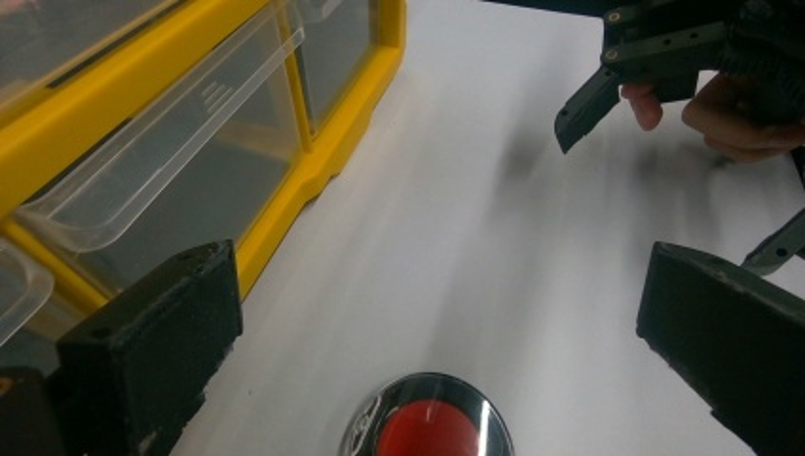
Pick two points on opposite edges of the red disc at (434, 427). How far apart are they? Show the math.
True size ≈ 3.4 cm
Edges: (384, 427), (473, 427)
Size in pixels = 473 - 384 = 89 px
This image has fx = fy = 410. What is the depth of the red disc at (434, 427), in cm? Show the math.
Distance from the camera = focal length × true size / size in pixels = 410 × 3.4 / 89 = 15.7 cm
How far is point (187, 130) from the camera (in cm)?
12.0
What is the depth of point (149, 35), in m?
0.112
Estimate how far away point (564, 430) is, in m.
0.164
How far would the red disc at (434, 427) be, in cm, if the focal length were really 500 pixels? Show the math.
Distance from the camera = focal length × true size / size in pixels = 500 × 3.4 / 89 = 19.1 cm
